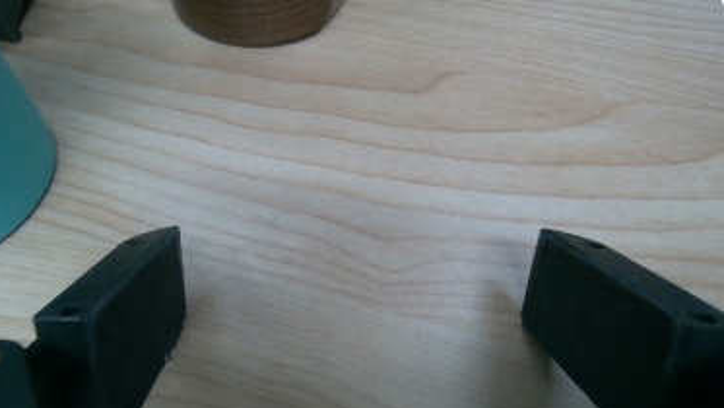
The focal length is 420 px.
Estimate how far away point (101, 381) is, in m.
0.060
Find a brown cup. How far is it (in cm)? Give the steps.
Location: (251, 24)
Endpoints: (187, 23), (323, 23)
Span in pixels = 323 - 187 = 136 px
Actual span: about 4.7 cm
Distance = focal length * actual span / span in pixels = 420 * 4.7 / 136 = 14.5 cm
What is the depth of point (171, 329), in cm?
8.6
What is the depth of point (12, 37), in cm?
14.7
